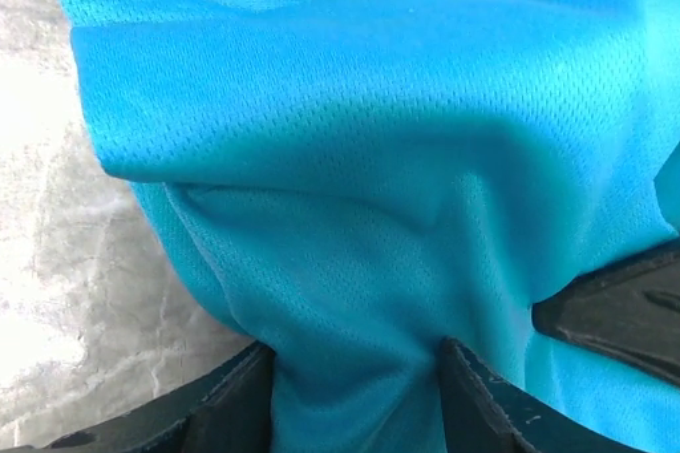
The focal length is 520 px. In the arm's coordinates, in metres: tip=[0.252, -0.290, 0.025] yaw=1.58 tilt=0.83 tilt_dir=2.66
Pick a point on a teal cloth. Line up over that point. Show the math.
Teal cloth: at (373, 165)
Going straight down, the gripper lands at: (358, 346)
Offset right in the image ≈ -0.009 m (measured in the arm's xy plane; from this camera angle, the point appears right of the landing spot)
Offset up in the image ≈ 0.049 m
Image right, in the arm's axes = (cos(yaw), sin(yaw)) = (cos(1.58), sin(1.58)) = (-0.009, 1.000)
Image up, in the arm's axes = (-sin(yaw), cos(yaw)) = (-1.000, -0.009)
Move = offset right × image right + offset up × image up = -0.009 × (-0.009, 1.000) + 0.049 × (-1.000, -0.009) = (-0.049, -0.009) m
New position = tip + move = (0.252, -0.290) + (-0.049, -0.009) = (0.203, -0.299) m
Length of the move = √((-0.049)² + (-0.009)²) = 0.050 m
Lined up already (within 0.02 m)? 0.050 ≥ 0.02, so no
